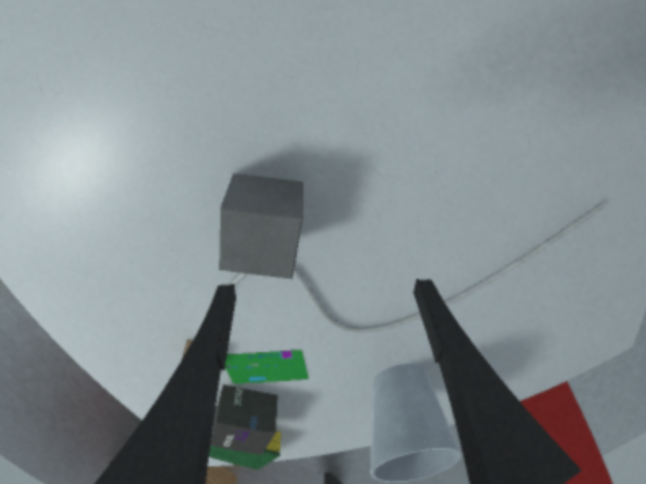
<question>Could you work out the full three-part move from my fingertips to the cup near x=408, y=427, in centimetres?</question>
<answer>9.1 cm to the right / 21.8 cm down / 4.0 cm forward.</answer>
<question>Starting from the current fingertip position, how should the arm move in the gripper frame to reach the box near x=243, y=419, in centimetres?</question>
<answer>6.7 cm to the left / 27.4 cm down / 8.2 cm forward.</answer>
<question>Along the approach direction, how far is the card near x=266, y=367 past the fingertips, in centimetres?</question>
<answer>Around 12.3 cm.</answer>
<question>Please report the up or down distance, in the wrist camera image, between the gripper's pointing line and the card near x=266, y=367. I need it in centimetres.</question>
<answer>22.9 cm down.</answer>
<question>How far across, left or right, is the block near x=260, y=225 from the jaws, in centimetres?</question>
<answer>3.4 cm to the left.</answer>
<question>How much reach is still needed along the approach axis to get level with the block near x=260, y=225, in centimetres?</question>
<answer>Around 7.7 cm.</answer>
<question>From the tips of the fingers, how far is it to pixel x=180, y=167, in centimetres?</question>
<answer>Around 15.9 cm.</answer>
